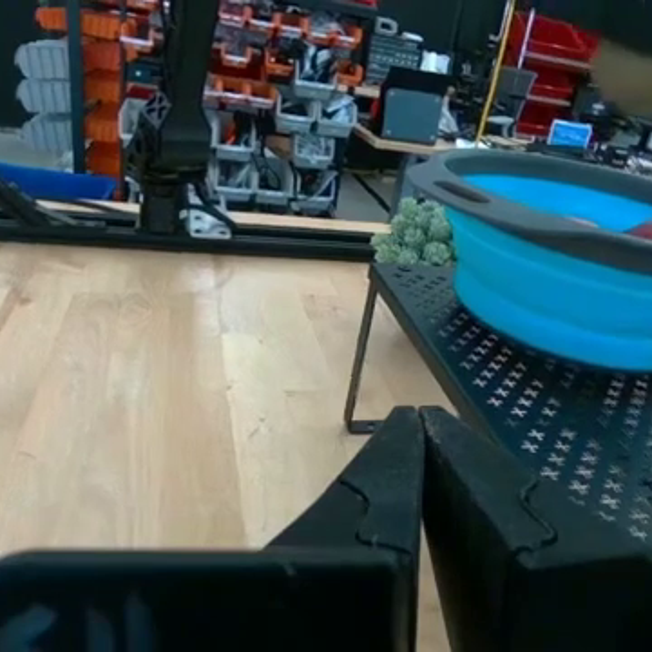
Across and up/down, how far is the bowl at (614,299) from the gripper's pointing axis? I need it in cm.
Go 10.3 centimeters right and 2.3 centimeters down.
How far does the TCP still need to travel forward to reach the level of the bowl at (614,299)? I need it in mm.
151 millimeters.
